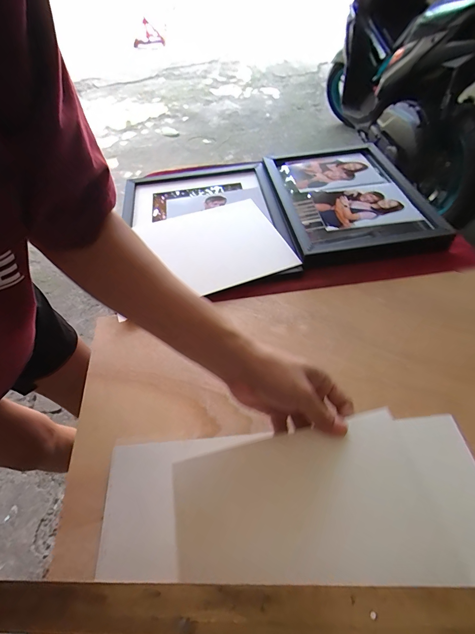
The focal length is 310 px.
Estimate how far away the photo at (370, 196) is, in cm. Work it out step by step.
Edges: (299, 250), (456, 231)
Real size ~ 31.2 cm
Size in the image = sqrt((456 - 299)**2 + (250 - 231)**2) = 158 px
Distance = focal length * real size / size in the image = 310 * 31.2 / 158 = 61.2 cm
